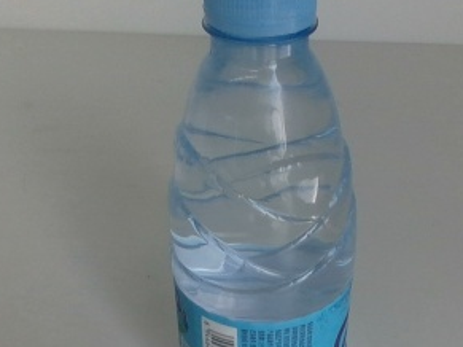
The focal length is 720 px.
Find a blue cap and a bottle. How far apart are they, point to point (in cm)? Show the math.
Blue cap: pixel (252, 8), depth ≈ 19.2 cm
Bottle: pixel (261, 199), depth ≈ 21.9 cm
Offset across the image ≈ 4.8 cm
Depth offset = 21.9 - 19.2 = 2.7 cm
Total distance = √(offset across the image² + depth offset²) = √(4.8² + 2.7²) = 5.5 cm
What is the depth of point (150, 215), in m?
0.398
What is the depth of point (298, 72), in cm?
20.6
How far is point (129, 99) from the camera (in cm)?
50.7
